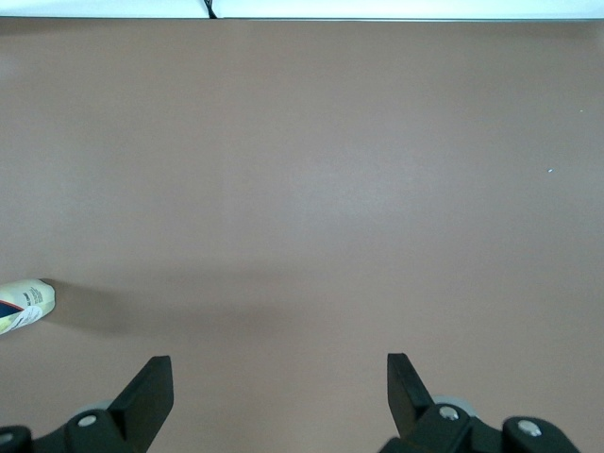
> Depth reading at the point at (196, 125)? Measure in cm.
63.4 cm
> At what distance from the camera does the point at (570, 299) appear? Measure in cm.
64.7 cm
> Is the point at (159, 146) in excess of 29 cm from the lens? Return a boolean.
true
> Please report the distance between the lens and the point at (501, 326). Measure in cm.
64.8 cm
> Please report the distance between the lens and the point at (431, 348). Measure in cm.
64.9 cm
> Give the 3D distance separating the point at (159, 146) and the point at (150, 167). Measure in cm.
3.9 cm
